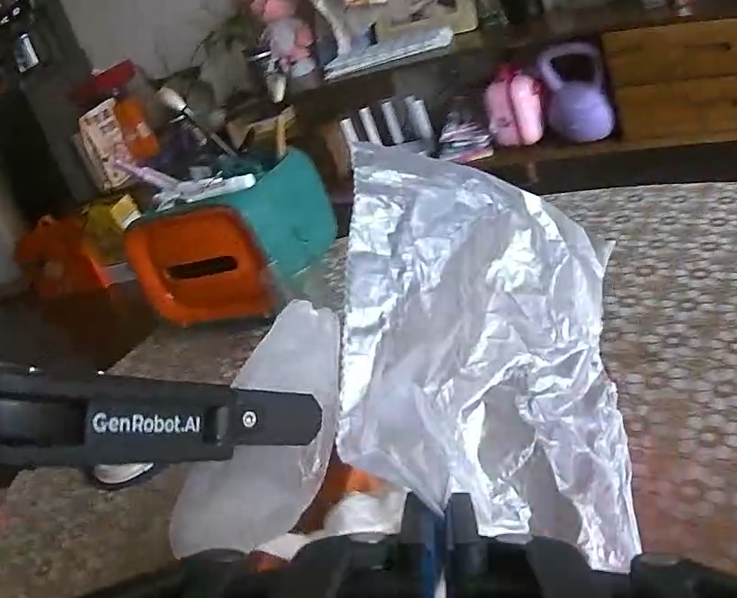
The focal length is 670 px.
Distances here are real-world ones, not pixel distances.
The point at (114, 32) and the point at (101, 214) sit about 0.72m from each other.
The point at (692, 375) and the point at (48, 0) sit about 2.81m from each other.
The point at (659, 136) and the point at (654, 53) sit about 0.22m from each other.
